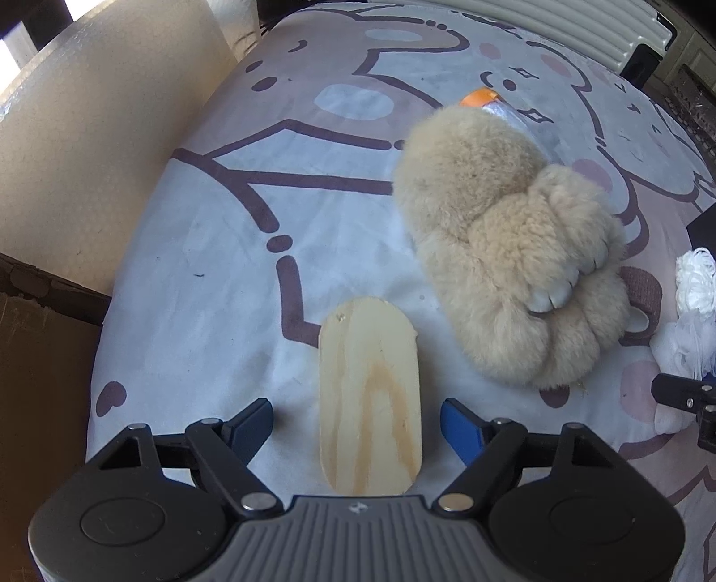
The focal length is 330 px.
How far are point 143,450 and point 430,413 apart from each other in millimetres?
129

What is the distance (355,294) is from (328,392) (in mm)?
61

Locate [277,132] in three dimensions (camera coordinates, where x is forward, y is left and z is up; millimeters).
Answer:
(218, 61, 148)

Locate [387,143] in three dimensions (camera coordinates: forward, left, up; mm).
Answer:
(211, -21, 131)

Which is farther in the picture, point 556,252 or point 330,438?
point 330,438

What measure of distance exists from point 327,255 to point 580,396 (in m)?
0.170

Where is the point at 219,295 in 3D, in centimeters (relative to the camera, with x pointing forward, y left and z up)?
(18.0, 7.9, 1.9)

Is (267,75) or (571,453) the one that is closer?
(571,453)

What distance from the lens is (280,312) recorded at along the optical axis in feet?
0.577

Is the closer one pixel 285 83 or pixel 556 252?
pixel 556 252

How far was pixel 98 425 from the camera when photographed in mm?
157

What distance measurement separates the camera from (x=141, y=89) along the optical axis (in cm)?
18.5

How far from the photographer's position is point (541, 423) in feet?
0.519

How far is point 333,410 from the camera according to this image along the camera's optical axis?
0.136m

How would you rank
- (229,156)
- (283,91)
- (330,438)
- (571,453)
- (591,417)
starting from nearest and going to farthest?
(571,453)
(330,438)
(591,417)
(229,156)
(283,91)

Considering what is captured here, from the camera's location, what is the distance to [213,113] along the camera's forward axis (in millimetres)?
236

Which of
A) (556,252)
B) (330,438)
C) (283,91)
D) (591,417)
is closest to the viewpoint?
(556,252)

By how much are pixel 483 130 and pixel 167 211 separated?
0.686ft

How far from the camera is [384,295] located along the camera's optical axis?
177mm

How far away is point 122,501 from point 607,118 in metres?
0.486

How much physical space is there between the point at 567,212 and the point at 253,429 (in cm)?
15.7

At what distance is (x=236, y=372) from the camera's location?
16.6 cm

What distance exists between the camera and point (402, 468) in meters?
0.130
